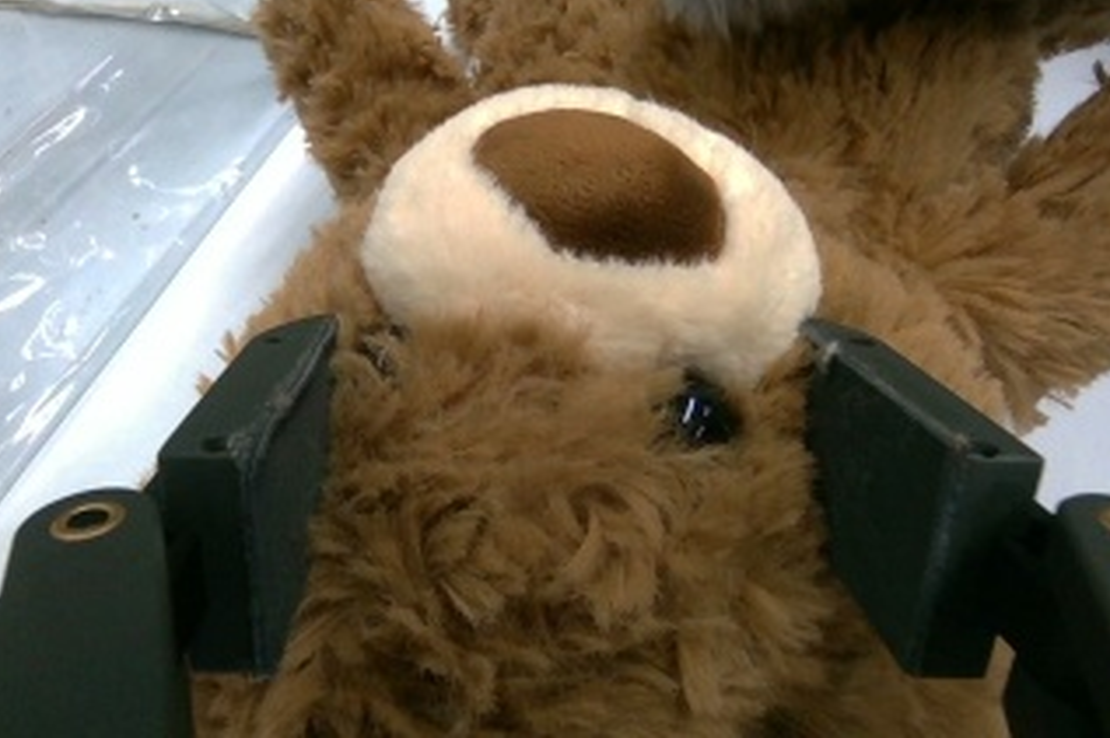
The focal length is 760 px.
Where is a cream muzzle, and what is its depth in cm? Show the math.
Location: (467, 264)
Endpoints: (385, 182), (812, 263)
Size in pixels = sqrt((812 - 385)**2 + (263 - 182)**2) = 435 px
Actual size ~ 5.6 cm
Distance from the camera = focal length * actual size / size in pixels = 760 * 5.6 / 435 = 9.8 cm
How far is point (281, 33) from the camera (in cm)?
18.0
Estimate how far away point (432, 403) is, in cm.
9.0
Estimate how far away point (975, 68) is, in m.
0.140
